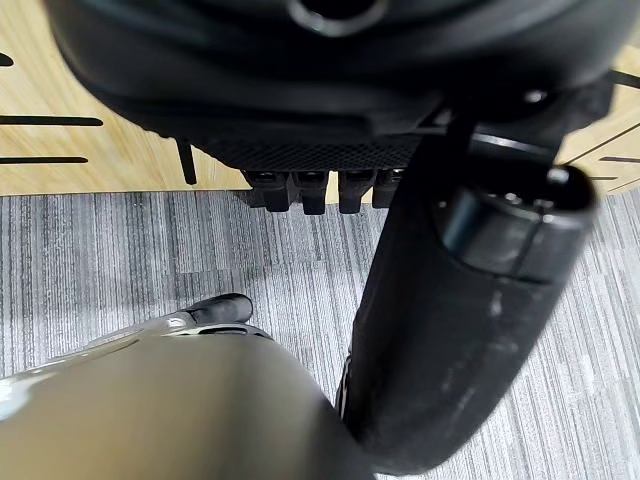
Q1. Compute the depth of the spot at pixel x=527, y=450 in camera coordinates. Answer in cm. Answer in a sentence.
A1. The spot at pixel x=527, y=450 sits 74.8 cm from the camera.

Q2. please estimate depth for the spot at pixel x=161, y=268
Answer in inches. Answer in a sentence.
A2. The spot at pixel x=161, y=268 has a depth from the camera of 22.2 in.

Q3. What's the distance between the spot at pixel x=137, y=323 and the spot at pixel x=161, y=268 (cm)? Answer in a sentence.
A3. The straight-line distance between the spot at pixel x=137, y=323 and the spot at pixel x=161, y=268 is 10.4 cm.

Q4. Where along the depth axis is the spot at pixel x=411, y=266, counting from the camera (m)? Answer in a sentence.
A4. In this image, the depth of the spot at pixel x=411, y=266 is roughly 0.061 m.

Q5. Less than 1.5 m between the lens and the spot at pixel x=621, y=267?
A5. Yes.

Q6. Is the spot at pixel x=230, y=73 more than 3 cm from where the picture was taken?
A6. Yes.

